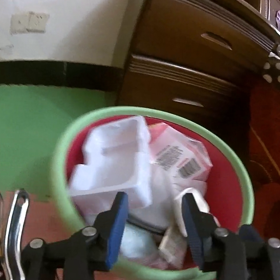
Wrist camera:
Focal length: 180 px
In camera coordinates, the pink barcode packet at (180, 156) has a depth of 26.1 centimeters.
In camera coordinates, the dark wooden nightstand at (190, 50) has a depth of 38.7 centimeters.
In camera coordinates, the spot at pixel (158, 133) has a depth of 25.1 centimeters.
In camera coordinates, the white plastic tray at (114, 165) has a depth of 19.1 centimeters.
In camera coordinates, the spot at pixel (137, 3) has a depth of 36.0 centimeters.
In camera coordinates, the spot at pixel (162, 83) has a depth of 44.3 centimeters.
